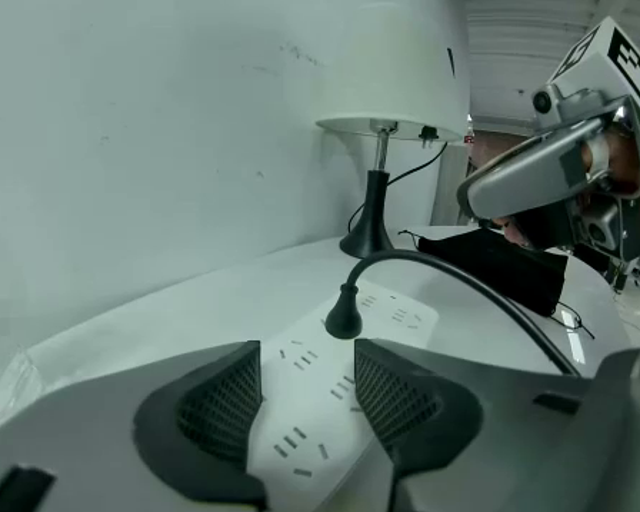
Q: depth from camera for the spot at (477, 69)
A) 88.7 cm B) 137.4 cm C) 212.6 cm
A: C
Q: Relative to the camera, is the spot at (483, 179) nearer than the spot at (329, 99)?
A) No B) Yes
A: B
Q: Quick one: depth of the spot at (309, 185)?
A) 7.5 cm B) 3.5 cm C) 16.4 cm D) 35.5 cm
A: D
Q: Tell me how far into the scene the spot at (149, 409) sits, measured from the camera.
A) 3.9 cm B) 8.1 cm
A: A
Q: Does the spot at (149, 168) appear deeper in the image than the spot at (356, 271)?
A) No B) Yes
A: B
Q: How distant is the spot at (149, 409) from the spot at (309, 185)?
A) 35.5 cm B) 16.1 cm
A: A
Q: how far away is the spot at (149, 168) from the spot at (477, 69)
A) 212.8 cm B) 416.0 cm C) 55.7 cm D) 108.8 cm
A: B
